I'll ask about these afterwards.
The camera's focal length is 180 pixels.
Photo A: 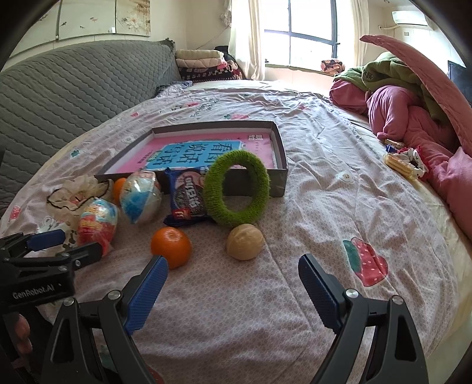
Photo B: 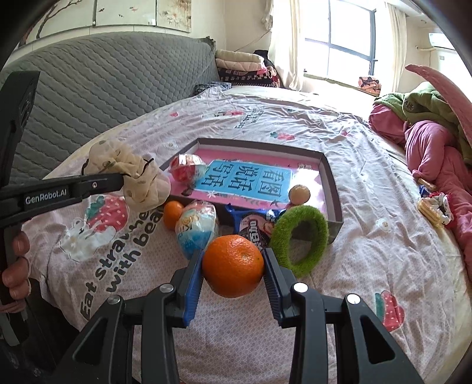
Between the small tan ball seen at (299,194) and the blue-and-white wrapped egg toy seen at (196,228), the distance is 15.5 centimeters.
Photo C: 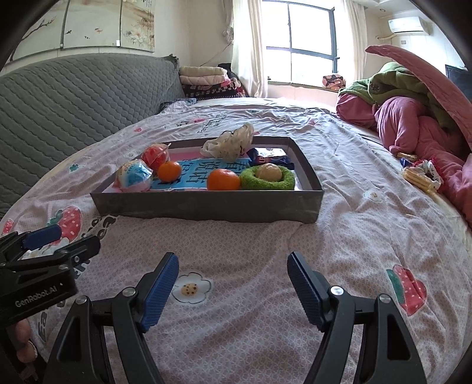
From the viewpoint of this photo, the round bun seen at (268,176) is 21.6 centimeters away.
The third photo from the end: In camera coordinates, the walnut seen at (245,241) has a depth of 15.5 centimeters.
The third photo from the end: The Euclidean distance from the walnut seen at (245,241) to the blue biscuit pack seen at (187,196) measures 8.0 centimeters.
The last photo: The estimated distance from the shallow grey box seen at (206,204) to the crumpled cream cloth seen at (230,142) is 15.7 centimeters.
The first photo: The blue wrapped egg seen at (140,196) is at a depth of 17.2 centimeters.
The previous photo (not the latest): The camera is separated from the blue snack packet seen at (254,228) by 19.6 centimeters.
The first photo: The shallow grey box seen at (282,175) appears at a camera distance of 20.4 centimeters.
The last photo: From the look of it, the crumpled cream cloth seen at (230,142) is 29.6 centimeters from the camera.
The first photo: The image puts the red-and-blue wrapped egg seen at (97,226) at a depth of 15.4 centimeters.
